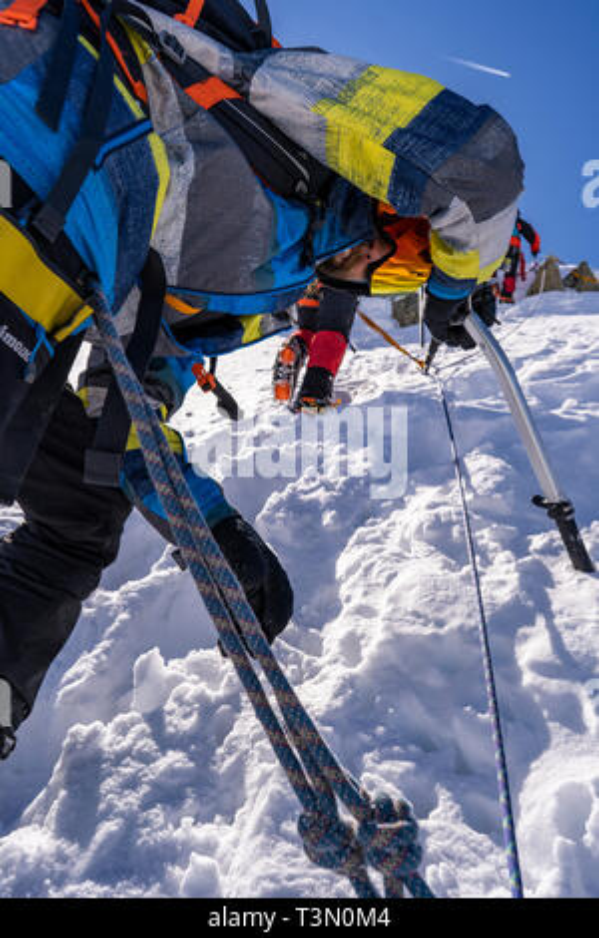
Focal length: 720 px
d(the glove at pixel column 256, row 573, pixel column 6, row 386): 453 millimetres.
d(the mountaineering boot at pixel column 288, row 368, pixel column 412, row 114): 1401 millimetres.
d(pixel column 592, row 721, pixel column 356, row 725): 333 millimetres.
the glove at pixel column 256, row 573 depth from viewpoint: 1005 millimetres.
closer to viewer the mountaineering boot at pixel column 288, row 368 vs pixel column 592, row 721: Pixel column 592, row 721.
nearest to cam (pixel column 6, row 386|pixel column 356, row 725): Pixel column 6, row 386.
